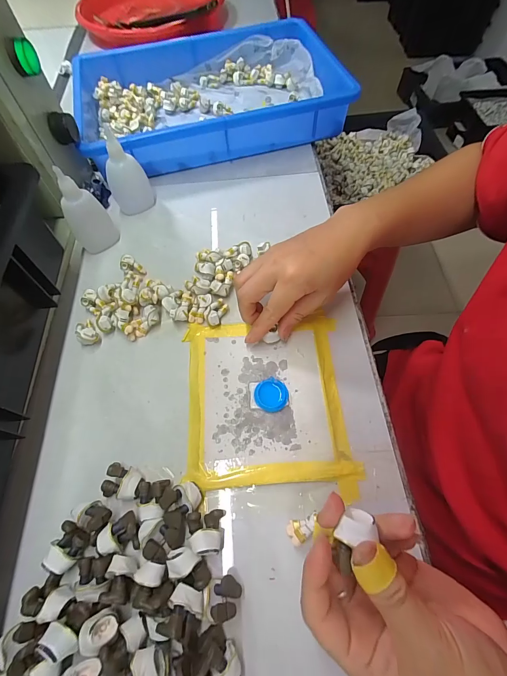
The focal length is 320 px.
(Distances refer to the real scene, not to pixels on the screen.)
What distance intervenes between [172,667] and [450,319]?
49.21 inches

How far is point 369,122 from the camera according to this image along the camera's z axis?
0.75 metres

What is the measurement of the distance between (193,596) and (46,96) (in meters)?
0.49

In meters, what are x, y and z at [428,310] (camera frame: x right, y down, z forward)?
(0.645, -0.102, 1.174)

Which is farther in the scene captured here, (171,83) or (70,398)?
(171,83)

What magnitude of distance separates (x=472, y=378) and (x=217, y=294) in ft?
0.80

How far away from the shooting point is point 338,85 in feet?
1.48

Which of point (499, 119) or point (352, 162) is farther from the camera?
point (499, 119)

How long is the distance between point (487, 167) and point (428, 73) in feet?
6.31

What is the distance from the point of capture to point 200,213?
401 millimetres

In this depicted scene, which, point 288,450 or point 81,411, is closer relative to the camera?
point 288,450

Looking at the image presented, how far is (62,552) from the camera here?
0.23m

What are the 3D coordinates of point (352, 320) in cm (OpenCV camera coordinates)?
(10.1, -1.8, 32.4)

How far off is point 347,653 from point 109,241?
1.351 feet

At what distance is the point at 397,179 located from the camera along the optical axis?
67.4 centimetres

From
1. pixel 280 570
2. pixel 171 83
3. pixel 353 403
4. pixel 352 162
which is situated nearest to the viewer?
pixel 280 570

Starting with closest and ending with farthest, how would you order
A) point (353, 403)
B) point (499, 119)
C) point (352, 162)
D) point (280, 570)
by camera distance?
point (280, 570) → point (353, 403) → point (352, 162) → point (499, 119)

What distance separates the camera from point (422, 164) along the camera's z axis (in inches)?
27.73

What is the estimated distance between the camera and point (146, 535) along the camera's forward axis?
0.23 meters

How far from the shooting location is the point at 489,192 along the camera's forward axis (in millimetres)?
289

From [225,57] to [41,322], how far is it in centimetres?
50.8

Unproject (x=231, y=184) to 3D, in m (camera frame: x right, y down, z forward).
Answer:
(-0.029, -0.207, 0.428)

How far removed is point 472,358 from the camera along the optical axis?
26.8cm
